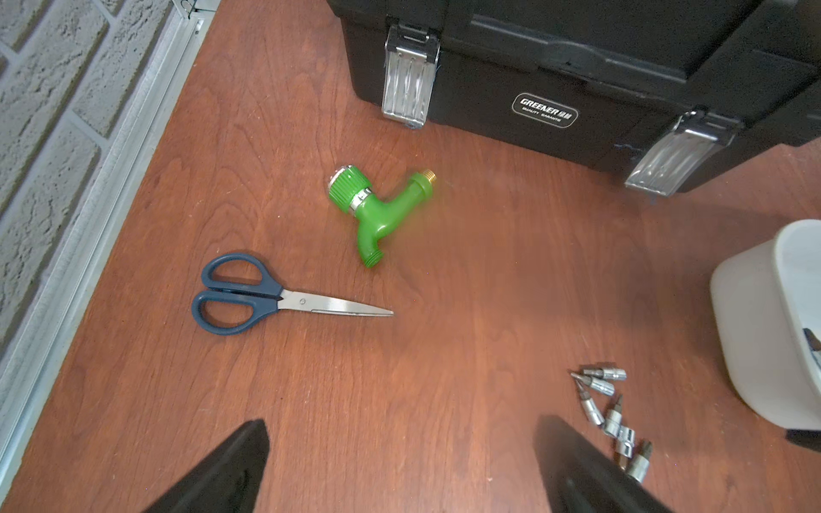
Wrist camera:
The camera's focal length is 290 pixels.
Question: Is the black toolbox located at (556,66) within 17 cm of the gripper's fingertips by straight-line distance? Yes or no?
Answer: No

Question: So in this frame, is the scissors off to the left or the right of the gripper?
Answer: left

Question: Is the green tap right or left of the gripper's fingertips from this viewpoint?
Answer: left

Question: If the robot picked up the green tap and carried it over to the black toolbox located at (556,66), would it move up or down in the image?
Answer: up

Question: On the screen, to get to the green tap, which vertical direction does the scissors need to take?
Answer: up

